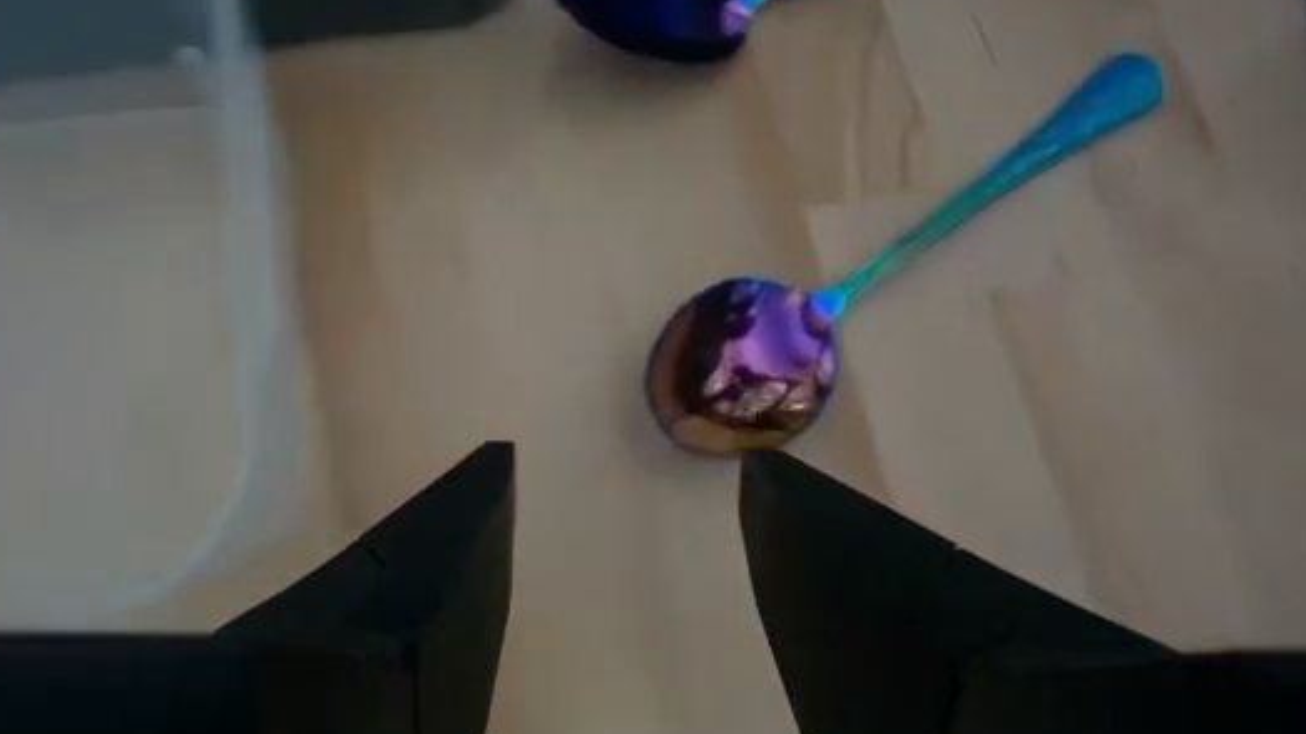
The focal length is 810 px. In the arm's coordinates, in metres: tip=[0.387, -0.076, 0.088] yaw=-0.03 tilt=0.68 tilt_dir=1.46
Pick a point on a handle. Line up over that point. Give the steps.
Handle: at (1120, 93)
Spot straight below the gripper: (590, 548)
Error right in the picture: about 0.163 m
Error up in the picture: about 0.135 m
Picture right, in the arm's axes = (cos(yaw), sin(yaw)) = (cos(-0.03), sin(-0.03)) = (1.000, -0.030)
Picture up, in the arm's axes = (-sin(yaw), cos(yaw)) = (0.030, 1.000)
Move = error right * picture right + error up * picture up = 0.163 * (1.000, -0.030) + 0.135 * (0.030, 1.000) = (0.167, 0.130) m
Goal = tip + move = (0.387, -0.076) + (0.167, 0.130) = (0.554, 0.054) m
Distance to move = sqrt(0.167^2 + 0.130^2) = 0.212 m
Already lined up (within 0.02 m)? 0.212 >= 0.02, so no
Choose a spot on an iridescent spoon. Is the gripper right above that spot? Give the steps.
Iridescent spoon: at (745, 362)
Spot straight below the gripper: (590, 548)
Error right in the picture: about 0.033 m
Error up in the picture: about 0.038 m
Picture right, in the arm's axes = (cos(yaw), sin(yaw)) = (cos(-0.03), sin(-0.03)) = (1.000, -0.030)
Picture up, in the arm's axes = (-sin(yaw), cos(yaw)) = (0.030, 1.000)
Move = error right * picture right + error up * picture up = 0.033 * (1.000, -0.030) + 0.038 * (0.030, 1.000) = (0.034, 0.037) m
Goal = tip + move = (0.387, -0.076) + (0.034, 0.037) = (0.421, -0.039) m
Distance to move = sqrt(0.034^2 + 0.037^2) = 0.050 m
Lined up (within 0.02 m)? 0.050 >= 0.02, so no
